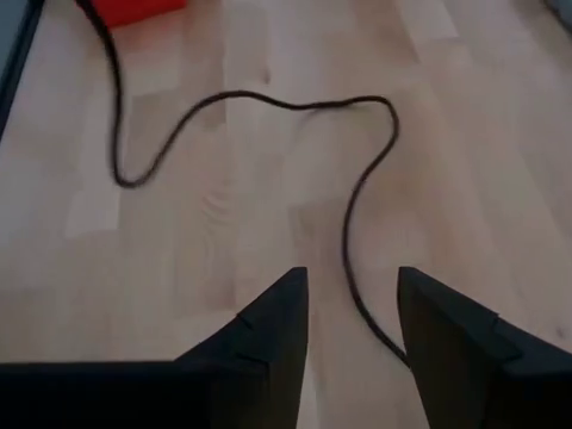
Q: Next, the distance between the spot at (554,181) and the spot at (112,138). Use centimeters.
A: 35.2 centimeters.
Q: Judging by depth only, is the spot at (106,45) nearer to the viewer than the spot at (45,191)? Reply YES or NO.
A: NO.
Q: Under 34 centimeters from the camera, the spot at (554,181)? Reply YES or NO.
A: YES.
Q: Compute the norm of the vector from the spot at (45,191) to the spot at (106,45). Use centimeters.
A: 17.8 centimeters.
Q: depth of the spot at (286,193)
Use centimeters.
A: 28.8 centimeters.
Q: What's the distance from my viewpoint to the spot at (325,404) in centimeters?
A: 21.5 centimeters.
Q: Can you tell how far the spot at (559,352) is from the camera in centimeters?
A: 5.7 centimeters.
